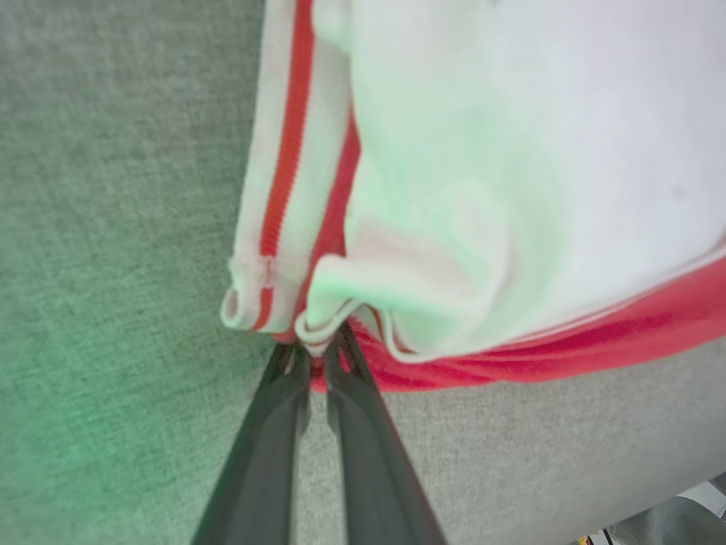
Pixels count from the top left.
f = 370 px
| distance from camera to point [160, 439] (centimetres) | 7.8 |
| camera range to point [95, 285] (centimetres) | 6.1 |
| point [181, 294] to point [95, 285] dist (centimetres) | 1.5 |
